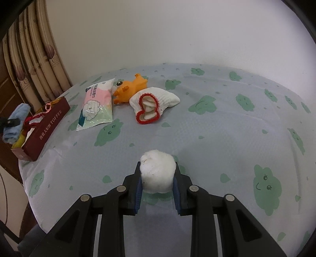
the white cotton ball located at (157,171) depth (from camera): 3.9 inches
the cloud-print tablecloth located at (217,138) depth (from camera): 5.8 inches
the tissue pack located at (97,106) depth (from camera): 8.8 inches
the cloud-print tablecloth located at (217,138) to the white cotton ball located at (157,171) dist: 3.8 inches
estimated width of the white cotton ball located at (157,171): 1.2 inches
